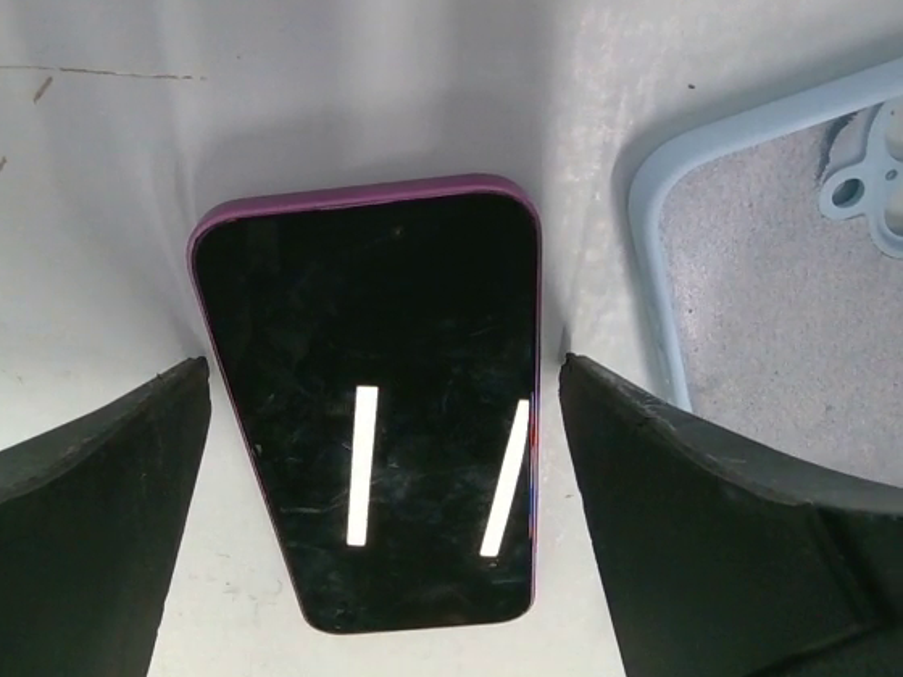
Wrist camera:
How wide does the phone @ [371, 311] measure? I'd put it at 7.3 centimeters.
